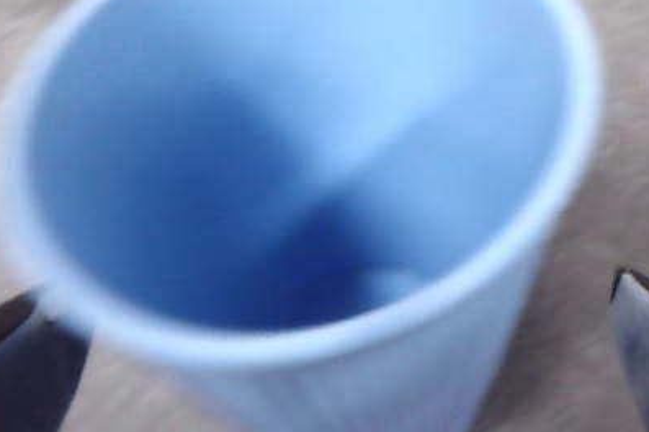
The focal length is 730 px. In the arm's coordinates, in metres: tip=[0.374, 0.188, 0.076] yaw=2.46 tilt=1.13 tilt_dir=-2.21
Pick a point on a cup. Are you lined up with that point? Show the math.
Cup: at (288, 156)
Spot straight below the gripper: (375, 416)
Gap right in the picture ~ -0.013 m
Gap up in the picture ~ 0.024 m
Picture right, in the arm's axes = (cos(yaw), sin(yaw)) = (cos(2.46), sin(2.46)) = (-0.777, 0.630)
Picture up, in the arm's axes = (-sin(yaw), cos(yaw)) = (-0.630, -0.777)
Move = gap right * picture right + gap up * picture up = -0.013 * (-0.777, 0.630) + 0.024 * (-0.630, -0.777) = (-0.005, -0.027) m
New position = tip + move = (0.374, 0.188) + (-0.005, -0.027) = (0.369, 0.161) m
Distance to move = sqrt((-0.005)**2 + (-0.027)**2) = 0.027 m
Lined up (within 0.02 m)? 0.027 >= 0.02, so no
